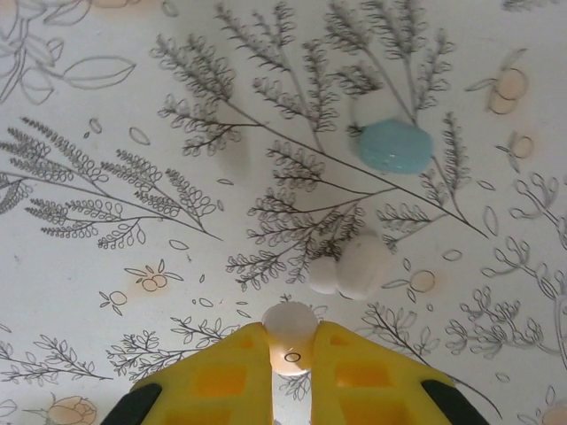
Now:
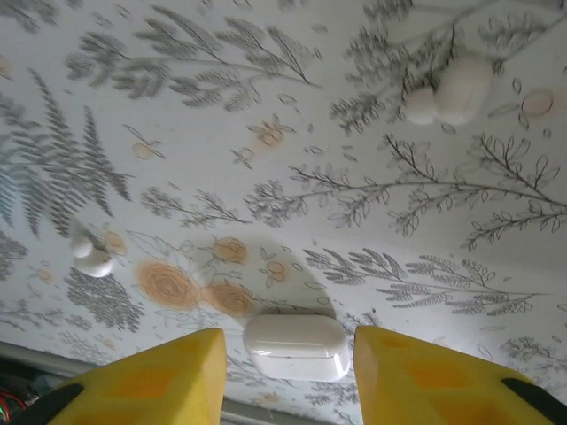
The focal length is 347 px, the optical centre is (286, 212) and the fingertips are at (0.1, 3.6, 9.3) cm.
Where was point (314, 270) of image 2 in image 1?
out of view
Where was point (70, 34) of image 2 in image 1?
out of view
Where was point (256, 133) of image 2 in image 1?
[135, 276]
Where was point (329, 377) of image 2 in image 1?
out of view
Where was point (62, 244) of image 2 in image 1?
out of view
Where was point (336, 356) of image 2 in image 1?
out of view
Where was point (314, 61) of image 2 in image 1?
[216, 212]
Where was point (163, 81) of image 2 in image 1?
[18, 201]
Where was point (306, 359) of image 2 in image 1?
out of view
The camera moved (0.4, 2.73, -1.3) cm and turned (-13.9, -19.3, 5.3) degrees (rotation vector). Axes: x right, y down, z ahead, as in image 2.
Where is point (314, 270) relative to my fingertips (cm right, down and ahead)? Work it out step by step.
Match in image 1: out of view, so can't triangulate
Depth by eye ≈ 17.8 cm
Right of the camera = (x - centre x) × depth / focal length = (314 - 286) × 17.8 / 347 = 1.4 cm
Down from the camera = (y - centre y) × depth / focal length = (270 - 212) × 17.8 / 347 = 3.0 cm
From the fingertips = (right, down, depth) - fingertips = (1.4, 3.0, 17.8) - (0.1, 3.6, 9.3) = (1.3, -0.6, 8.5) cm
Between the fingers? no
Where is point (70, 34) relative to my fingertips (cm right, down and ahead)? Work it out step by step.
Match in image 1: out of view, so can't triangulate
Depth by eye ≈ 14.1 cm
Right of the camera = (x - centre x) × depth / focal length = (70 - 286) × 14.1 / 347 = -8.8 cm
Down from the camera = (y - centre y) × depth / focal length = (34 - 212) × 14.1 / 347 = -7.2 cm
From the fingertips = (right, down, depth) - fingertips = (-8.8, -7.2, 14.1) - (0.1, 3.6, 9.3) = (-8.9, -10.8, 4.8) cm
Between the fingers? no
